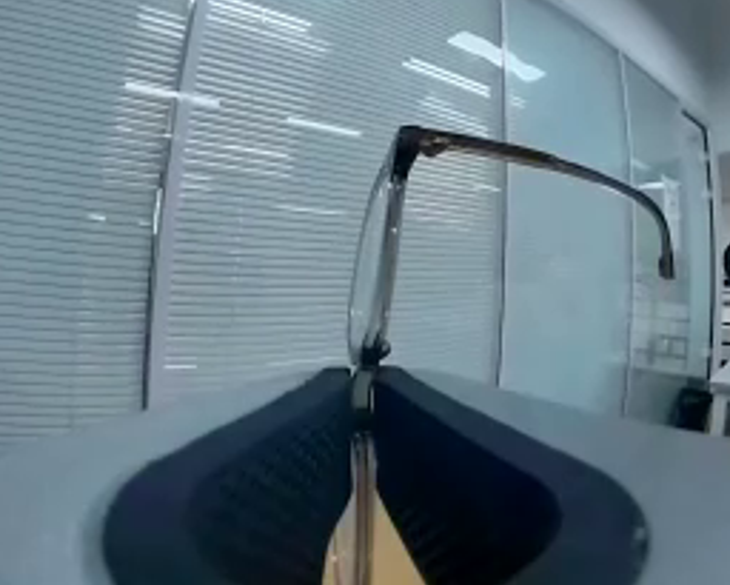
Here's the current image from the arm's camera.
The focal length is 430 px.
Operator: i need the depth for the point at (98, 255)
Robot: about 30.4 in
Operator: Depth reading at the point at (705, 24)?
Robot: about 106.9 in
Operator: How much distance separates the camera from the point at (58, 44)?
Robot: about 25.2 in
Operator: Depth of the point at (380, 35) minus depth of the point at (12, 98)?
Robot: about 16.9 in
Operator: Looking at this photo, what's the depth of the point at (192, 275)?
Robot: about 34.8 in
